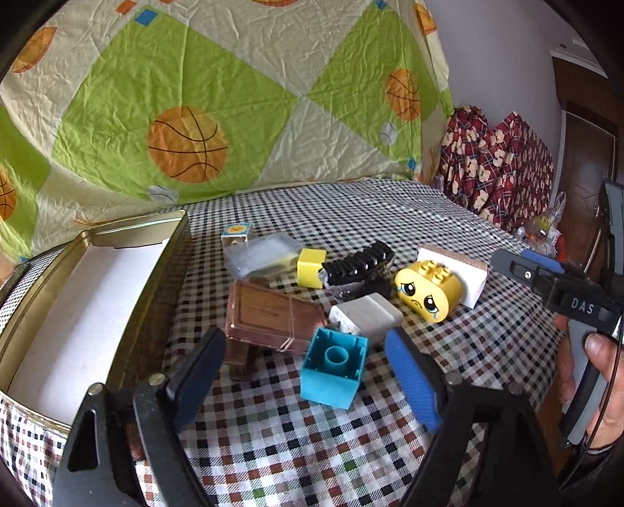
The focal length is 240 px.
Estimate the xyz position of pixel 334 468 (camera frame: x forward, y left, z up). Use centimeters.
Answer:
(9.7, -1.7, -11.3)

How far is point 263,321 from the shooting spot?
14.3 cm

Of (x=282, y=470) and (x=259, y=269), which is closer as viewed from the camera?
(x=282, y=470)

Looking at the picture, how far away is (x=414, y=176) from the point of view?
621 mm

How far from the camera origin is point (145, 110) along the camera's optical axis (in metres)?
0.286

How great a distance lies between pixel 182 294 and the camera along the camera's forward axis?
22.0 cm

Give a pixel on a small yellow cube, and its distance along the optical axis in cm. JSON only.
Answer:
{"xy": [311, 267], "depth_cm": 22.0}

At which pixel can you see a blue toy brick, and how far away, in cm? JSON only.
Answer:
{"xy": [333, 366], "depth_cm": 11.9}

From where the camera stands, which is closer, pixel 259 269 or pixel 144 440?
pixel 144 440

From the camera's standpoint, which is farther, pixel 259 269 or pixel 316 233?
pixel 316 233

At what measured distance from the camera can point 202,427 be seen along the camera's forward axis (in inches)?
4.46

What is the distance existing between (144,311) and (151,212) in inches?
15.05

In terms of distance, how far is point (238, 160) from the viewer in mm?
427

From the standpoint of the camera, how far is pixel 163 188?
39.4cm

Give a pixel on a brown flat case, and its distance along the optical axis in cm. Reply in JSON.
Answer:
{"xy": [273, 316], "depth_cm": 15.2}

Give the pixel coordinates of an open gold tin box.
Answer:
[97,273]

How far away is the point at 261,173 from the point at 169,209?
213 mm

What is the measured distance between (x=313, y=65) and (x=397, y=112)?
0.265m

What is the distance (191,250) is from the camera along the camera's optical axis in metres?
0.284

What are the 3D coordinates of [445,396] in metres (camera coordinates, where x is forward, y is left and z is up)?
(0.062, -0.048, -0.044)

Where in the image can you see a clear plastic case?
[261, 255]

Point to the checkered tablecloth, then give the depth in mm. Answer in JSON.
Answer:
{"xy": [390, 218], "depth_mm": 393}

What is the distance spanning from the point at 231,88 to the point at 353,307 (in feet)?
1.431
